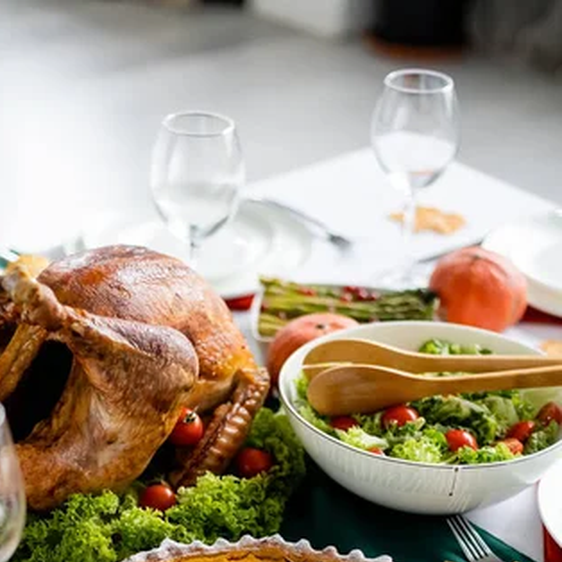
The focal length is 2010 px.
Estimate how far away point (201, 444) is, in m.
1.720
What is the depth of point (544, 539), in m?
1.644
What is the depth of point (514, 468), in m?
1.617
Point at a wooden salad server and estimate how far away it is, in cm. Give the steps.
Location: (412, 358)
Edges: (306, 355), (552, 364)
Size in pixels = sqrt((552 - 306)^2 + (364 - 355)^2) = 246 px
Physical size: about 21.5 cm
Distance from the camera = focal length * physical size / size in pixels = 2010 * 21.5 / 246 = 175.7 cm
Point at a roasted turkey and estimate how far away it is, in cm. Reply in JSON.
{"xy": [102, 369], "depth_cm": 157.5}
